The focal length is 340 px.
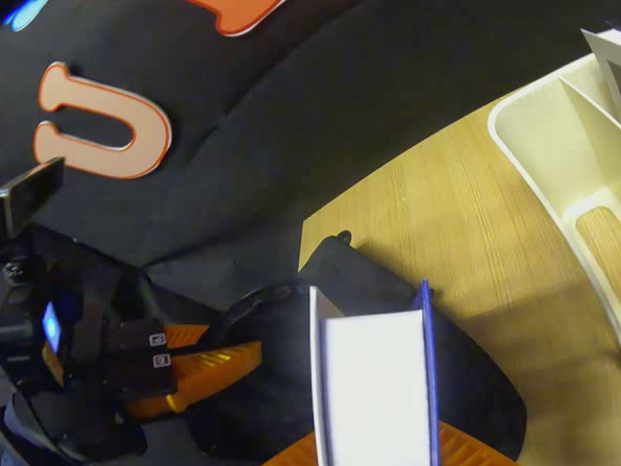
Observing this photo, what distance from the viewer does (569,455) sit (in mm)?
180

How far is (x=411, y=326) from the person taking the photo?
3.78 inches

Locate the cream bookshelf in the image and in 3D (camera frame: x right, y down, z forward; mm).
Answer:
(618,202), at (322, -56, 245)

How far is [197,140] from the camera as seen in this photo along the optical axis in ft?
1.74

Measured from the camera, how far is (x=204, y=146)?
21.48 inches

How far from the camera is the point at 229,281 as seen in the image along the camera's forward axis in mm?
1016

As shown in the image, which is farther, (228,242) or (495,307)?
(228,242)

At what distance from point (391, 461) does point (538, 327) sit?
30.6 centimetres

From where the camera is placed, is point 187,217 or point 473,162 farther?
point 187,217

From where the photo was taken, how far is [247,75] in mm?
423

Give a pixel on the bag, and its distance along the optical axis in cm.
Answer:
(483,400), 25.1 cm

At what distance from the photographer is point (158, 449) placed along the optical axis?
75.8 centimetres

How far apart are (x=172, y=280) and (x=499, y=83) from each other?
984mm

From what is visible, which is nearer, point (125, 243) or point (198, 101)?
point (198, 101)

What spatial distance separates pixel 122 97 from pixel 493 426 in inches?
26.71

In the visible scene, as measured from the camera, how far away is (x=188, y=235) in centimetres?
80.0

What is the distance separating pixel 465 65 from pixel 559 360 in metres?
0.46

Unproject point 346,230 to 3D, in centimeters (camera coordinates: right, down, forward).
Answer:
(6.7, -0.5, 63.1)

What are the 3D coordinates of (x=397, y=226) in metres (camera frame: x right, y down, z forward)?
(0.140, -0.013, 0.533)
